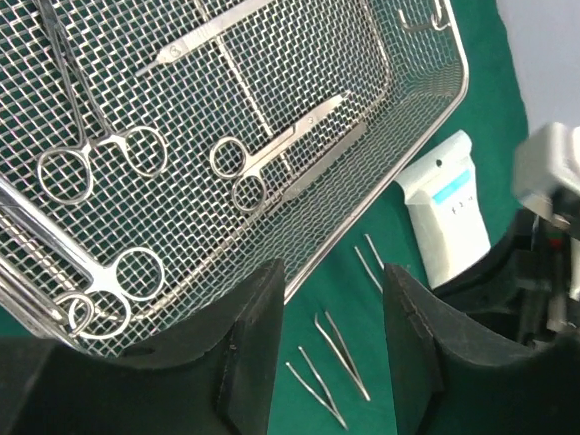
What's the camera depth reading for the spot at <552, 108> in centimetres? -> 58.4 centimetres
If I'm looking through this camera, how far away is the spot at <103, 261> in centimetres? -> 24.2 centimetres
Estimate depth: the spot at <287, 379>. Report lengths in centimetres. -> 33.2 centimetres
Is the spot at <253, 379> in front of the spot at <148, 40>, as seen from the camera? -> yes
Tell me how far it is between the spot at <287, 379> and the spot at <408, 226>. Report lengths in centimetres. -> 18.9 centimetres
